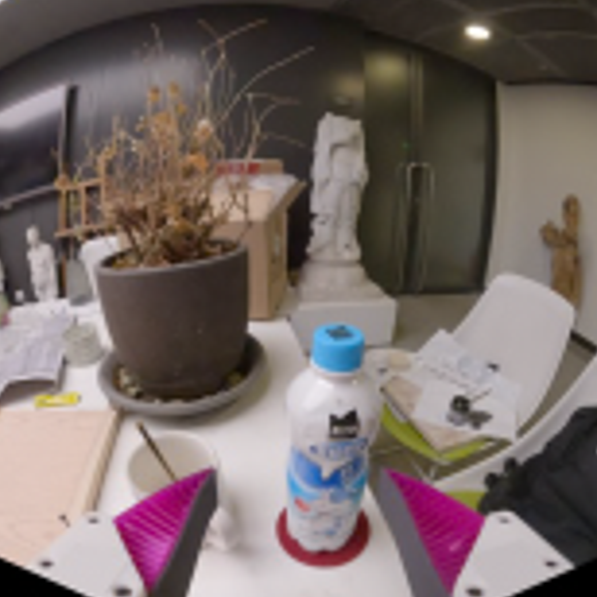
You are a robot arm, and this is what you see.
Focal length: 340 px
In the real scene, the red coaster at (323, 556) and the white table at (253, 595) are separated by 7 centimetres, point to point.
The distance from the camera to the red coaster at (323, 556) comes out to 24 centimetres.
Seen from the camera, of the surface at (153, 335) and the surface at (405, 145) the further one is the surface at (405, 145).
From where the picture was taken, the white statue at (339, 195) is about 212 centimetres away.
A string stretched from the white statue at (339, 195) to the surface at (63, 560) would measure 222 centimetres.
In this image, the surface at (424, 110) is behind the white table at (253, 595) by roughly 261 centimetres.
